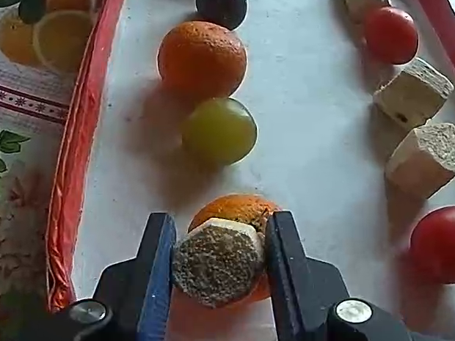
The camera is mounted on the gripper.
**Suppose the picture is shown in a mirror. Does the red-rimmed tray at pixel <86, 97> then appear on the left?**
no

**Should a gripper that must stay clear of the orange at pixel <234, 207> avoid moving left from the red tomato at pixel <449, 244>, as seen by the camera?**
yes

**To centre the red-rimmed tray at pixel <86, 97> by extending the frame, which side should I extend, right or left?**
left

